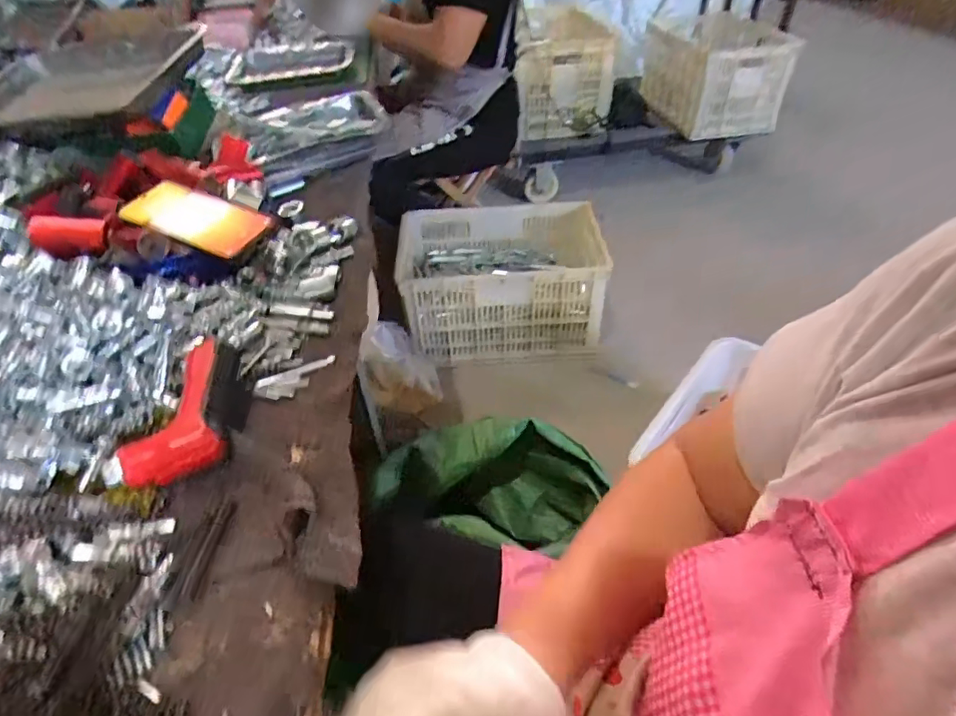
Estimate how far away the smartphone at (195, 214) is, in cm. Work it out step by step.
Edges: (135, 198), (257, 241)
True size across the view: about 13.9 cm
Size in the image = sqrt((257 - 135)^2 + (241 - 198)^2) = 129 px
Focal length: about 560 px
Distance from the camera = focal length * true size / size in the image = 560 * 13.9 / 129 = 60.3 cm
